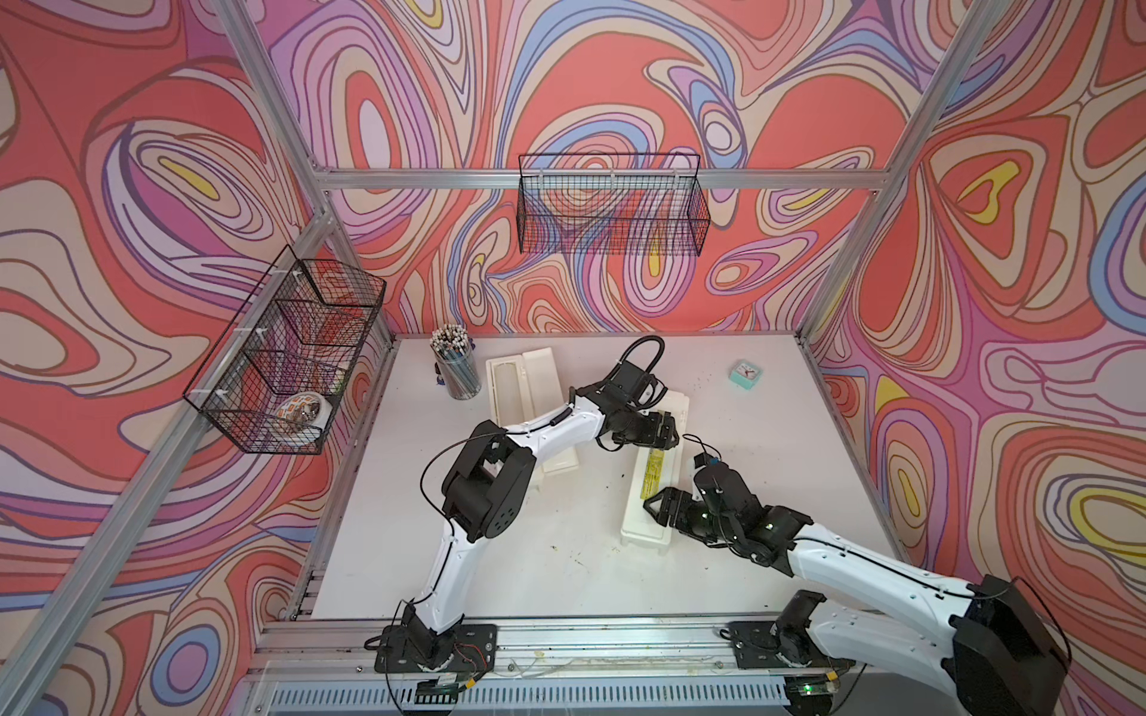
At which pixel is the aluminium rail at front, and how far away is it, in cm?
(547, 664), 74.2 cm
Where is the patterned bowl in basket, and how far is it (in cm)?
(303, 415), 71.9 cm
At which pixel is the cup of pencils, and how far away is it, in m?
(452, 346), 0.955 m
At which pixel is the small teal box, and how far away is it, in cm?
(745, 375), 111.2 cm
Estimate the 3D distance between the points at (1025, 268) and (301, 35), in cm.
120.4
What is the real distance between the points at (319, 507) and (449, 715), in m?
0.509
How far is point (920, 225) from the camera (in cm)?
84.7
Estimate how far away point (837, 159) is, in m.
0.907
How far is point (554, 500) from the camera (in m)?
0.917
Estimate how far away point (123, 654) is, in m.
0.535
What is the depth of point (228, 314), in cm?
68.0
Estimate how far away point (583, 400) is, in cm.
70.3
